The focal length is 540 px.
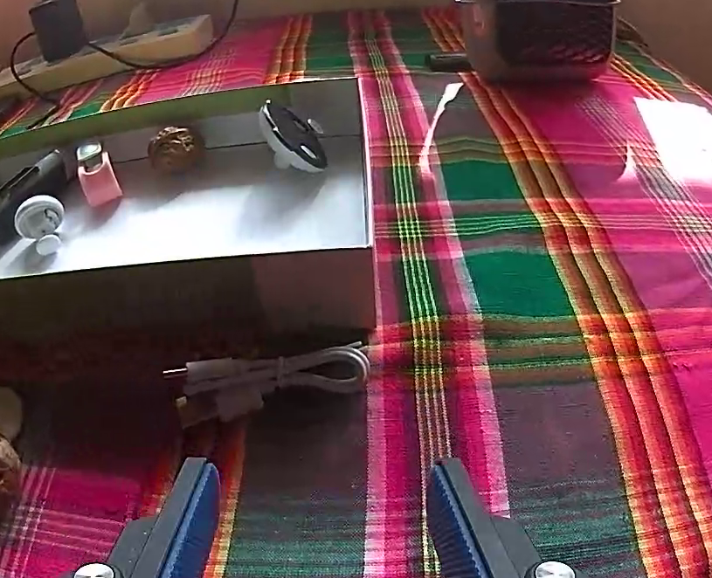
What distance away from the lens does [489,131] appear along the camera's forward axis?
0.29 m

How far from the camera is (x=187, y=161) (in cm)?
26.4

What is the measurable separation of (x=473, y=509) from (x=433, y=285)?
0.12m

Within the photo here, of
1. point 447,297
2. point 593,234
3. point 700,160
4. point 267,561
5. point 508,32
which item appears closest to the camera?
point 267,561

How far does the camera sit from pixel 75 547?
12.8cm

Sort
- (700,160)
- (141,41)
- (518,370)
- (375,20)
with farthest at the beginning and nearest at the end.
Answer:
(375,20)
(141,41)
(700,160)
(518,370)

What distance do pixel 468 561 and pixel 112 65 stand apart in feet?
1.68

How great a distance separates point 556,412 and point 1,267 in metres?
0.26

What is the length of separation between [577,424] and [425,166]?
15.7cm

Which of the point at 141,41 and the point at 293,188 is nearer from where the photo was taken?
the point at 293,188

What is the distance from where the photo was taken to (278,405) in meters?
0.16

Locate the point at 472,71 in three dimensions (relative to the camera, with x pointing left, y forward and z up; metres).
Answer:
(-0.088, 0.375, 0.164)

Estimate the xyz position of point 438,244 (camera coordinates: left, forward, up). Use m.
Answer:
(-0.034, 0.219, 0.019)

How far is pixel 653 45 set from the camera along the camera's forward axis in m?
0.54

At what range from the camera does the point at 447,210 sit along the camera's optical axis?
0.773 feet

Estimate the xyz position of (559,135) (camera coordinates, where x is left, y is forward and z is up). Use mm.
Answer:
(-119, 290, 91)

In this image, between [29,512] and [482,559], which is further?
[29,512]

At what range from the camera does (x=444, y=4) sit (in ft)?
1.76

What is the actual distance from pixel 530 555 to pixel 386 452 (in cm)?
7.3

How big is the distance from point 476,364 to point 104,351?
13.4cm

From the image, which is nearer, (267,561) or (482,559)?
(482,559)

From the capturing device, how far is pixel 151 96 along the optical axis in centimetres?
37.7

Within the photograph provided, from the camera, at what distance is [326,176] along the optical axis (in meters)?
0.26
